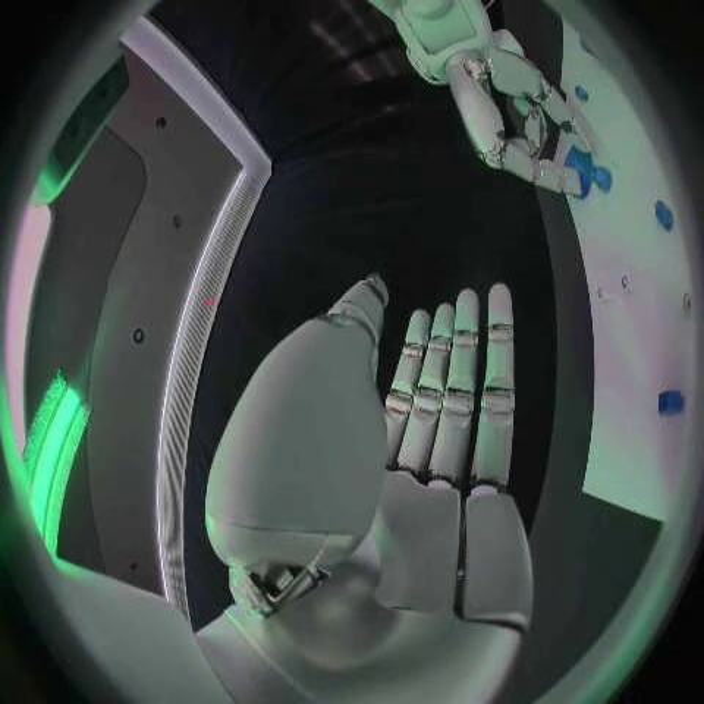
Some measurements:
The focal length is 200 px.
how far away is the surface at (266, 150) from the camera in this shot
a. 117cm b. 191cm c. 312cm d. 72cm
a
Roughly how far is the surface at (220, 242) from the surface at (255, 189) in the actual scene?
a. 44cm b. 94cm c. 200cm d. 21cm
a
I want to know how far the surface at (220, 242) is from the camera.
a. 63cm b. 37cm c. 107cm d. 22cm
c
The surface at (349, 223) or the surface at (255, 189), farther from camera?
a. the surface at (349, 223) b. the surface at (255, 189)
b
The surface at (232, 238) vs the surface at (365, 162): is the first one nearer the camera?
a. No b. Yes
a
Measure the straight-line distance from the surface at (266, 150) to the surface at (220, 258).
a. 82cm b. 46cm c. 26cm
a
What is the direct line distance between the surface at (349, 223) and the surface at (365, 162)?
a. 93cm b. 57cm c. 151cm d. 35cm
d
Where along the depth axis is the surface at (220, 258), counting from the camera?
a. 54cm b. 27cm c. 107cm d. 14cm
c
